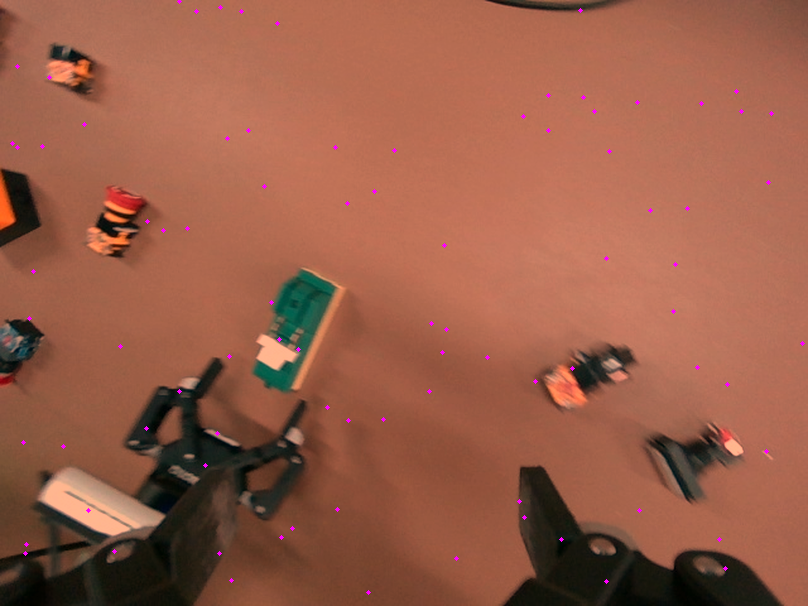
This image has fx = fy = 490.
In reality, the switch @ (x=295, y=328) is 55 millimetres wide.
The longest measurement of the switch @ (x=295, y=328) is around 125 millimetres.
